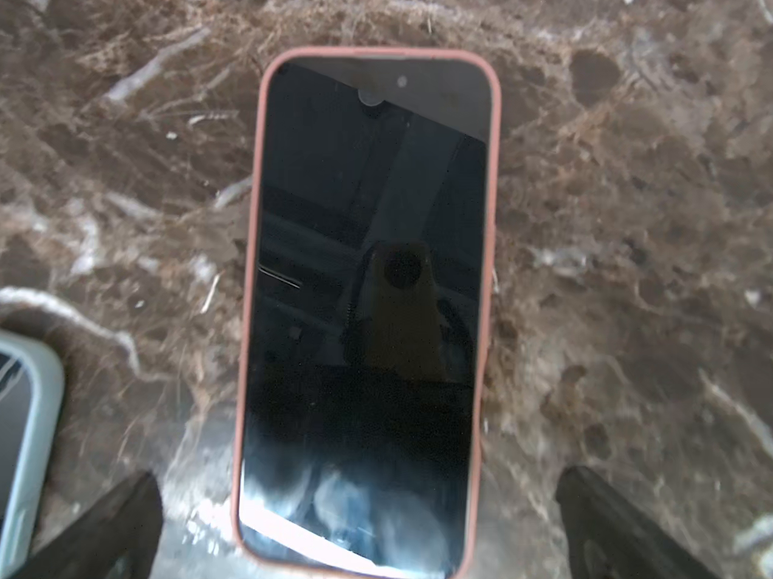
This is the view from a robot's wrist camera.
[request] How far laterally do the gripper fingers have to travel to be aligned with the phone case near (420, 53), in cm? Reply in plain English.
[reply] My estimate is 1.9 cm right.
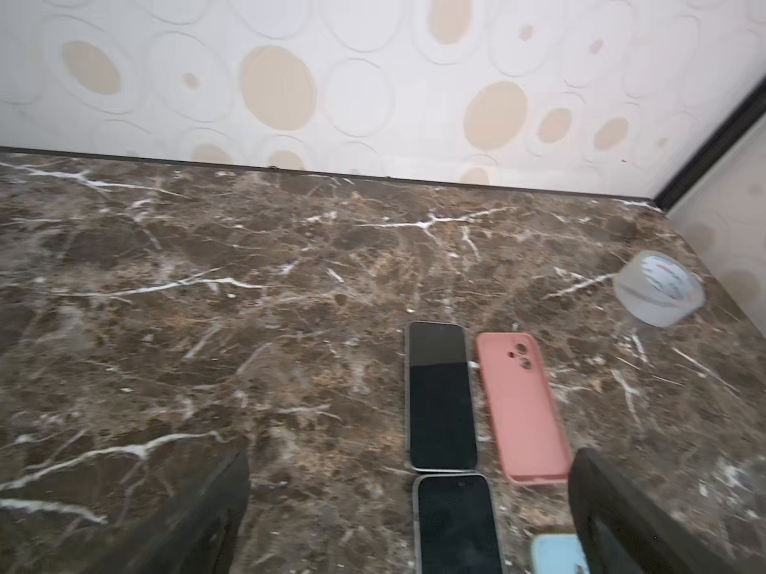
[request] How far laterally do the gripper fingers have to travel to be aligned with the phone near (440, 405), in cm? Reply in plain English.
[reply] My estimate is 3.5 cm right.
